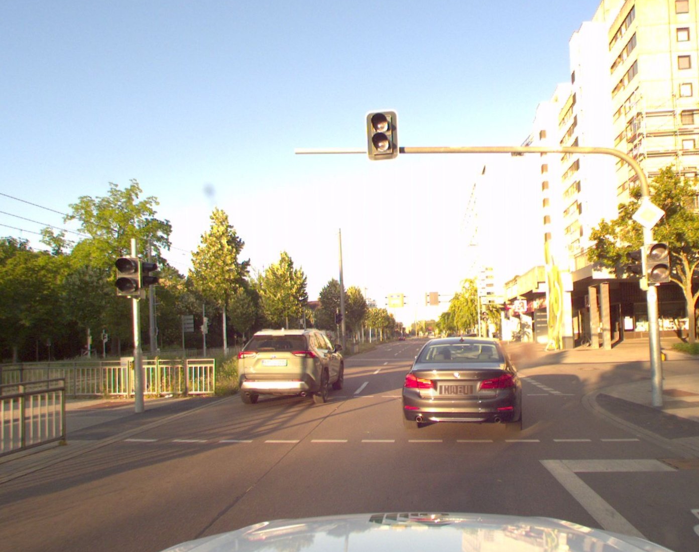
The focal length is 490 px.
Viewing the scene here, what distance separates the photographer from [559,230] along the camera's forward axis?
75.9 m

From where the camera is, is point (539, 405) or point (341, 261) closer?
point (539, 405)

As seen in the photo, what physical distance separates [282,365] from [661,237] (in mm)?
21706

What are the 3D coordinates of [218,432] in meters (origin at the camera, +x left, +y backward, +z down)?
(2.06, -7.86, 2.50)

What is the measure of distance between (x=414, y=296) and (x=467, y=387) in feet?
203

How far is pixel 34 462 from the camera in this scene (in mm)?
6271

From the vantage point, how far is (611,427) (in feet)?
23.0

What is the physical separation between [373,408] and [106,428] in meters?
4.74

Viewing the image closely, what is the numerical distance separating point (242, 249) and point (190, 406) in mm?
10704

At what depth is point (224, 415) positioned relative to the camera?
962cm

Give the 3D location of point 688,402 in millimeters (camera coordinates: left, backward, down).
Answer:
(-6502, -8493, 2373)

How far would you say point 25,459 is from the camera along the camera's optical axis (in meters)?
6.39

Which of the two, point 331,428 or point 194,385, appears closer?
point 331,428

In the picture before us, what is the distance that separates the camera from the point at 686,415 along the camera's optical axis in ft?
24.3

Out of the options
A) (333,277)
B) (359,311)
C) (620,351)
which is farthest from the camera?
(359,311)

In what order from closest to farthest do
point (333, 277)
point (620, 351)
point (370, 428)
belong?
1. point (370, 428)
2. point (620, 351)
3. point (333, 277)

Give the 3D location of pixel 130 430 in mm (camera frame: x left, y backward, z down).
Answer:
(3542, -8211, 2523)

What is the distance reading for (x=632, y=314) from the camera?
38026mm

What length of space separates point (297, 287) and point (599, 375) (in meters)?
17.3

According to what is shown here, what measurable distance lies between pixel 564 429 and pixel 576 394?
432cm

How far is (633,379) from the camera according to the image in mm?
13804

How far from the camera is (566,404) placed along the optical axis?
9512 millimetres

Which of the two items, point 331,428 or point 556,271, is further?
point 556,271
